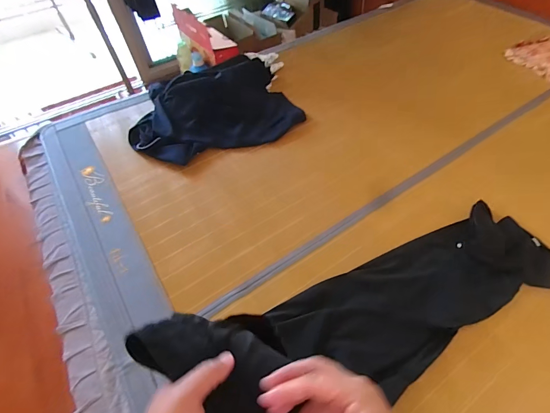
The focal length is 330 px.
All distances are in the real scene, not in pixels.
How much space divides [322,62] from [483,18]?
0.829 metres

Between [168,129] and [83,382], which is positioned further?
[168,129]

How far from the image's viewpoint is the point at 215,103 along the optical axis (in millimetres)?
1089

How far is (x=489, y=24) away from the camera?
1411mm

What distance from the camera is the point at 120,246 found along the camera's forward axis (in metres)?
0.840

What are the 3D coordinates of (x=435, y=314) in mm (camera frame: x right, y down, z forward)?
(317, 212, 630)

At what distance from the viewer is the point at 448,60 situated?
1286 mm

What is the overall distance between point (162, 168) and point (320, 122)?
528 millimetres

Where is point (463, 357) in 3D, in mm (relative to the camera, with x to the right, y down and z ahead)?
(352, 281, 595)

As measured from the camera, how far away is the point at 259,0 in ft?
7.393

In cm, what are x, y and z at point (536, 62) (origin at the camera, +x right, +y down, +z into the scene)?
(100.9, -55.3, 121.1)

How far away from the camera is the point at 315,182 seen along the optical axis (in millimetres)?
1007

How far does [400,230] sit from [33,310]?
54.81 inches

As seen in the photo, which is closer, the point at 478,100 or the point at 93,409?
the point at 93,409

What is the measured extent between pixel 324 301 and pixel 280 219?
28.7cm

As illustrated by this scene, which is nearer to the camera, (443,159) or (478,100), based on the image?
(443,159)

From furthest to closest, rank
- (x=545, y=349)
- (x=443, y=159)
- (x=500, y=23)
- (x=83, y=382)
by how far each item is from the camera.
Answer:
(x=500, y=23), (x=443, y=159), (x=83, y=382), (x=545, y=349)

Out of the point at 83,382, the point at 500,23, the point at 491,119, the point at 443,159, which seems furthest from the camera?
the point at 500,23

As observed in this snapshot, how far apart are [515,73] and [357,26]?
0.684 meters

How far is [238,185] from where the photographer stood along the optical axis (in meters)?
0.957

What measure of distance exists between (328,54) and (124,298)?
3.748ft

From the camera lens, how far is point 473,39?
134.3 cm

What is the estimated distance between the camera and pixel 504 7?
1528 mm
